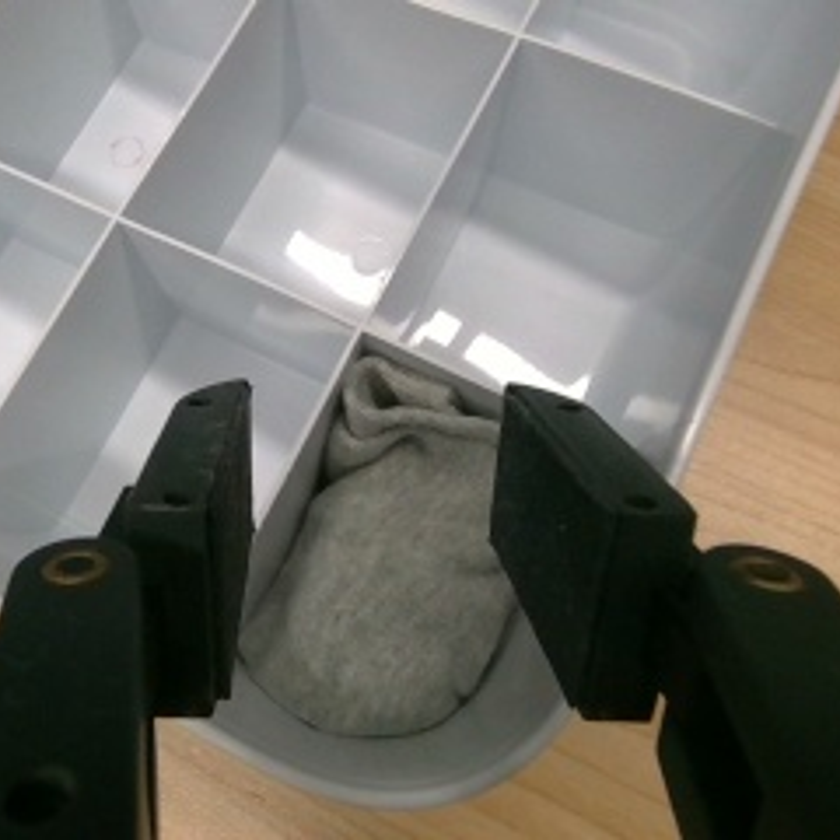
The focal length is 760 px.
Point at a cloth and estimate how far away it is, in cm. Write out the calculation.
Pixel: (372, 628)
Opposite edges: (302, 524), (512, 610)
Size in the image = √((512 − 302)² + (610 − 524)²) = 227 px
Physical size ≈ 4.9 cm
Distance from the camera = focal length × physical size ÷ size in the image = 760 × 4.9 ÷ 227 = 16.4 cm
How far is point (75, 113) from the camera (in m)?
0.234
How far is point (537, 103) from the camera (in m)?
0.186
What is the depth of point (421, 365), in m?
0.156
